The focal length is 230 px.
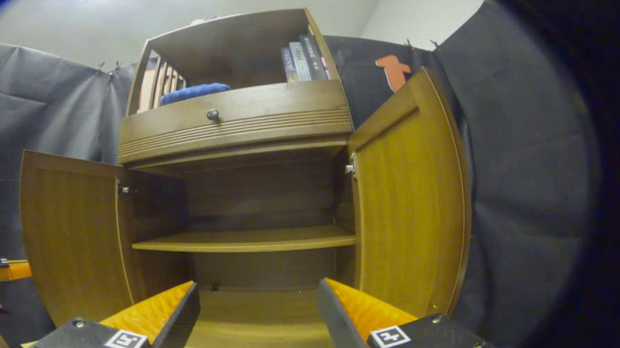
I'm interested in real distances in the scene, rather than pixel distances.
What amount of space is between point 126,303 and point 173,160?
0.44m

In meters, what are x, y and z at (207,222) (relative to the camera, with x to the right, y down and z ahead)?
(-0.395, 0.212, 0.782)

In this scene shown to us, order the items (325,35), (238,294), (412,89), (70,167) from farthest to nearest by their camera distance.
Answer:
1. (325,35)
2. (238,294)
3. (70,167)
4. (412,89)

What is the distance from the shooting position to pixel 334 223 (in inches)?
30.67

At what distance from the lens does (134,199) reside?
460 millimetres

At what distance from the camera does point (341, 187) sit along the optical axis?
616 millimetres

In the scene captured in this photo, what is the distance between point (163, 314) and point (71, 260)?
42.0 cm

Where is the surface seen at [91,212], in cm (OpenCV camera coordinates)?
(-46.1, 8.5, 30.1)

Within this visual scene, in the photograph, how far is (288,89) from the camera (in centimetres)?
47.1

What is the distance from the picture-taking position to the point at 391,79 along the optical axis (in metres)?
0.97

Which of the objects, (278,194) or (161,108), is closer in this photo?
(161,108)

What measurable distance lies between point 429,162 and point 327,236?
36.8cm

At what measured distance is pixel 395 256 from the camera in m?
0.28

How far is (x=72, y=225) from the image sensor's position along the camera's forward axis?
239 millimetres

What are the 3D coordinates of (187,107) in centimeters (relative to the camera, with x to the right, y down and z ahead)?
(-27.7, -18.8, 44.9)

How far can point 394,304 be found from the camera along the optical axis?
0.25 metres

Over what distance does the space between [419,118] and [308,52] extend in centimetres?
55.4

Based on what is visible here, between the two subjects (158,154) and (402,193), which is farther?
(158,154)

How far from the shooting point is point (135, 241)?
0.43 metres

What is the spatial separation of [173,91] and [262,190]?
62.6 centimetres

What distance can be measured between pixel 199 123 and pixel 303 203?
50.2 centimetres

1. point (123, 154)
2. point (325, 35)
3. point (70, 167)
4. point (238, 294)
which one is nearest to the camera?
point (70, 167)

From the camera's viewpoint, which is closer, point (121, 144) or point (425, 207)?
point (425, 207)
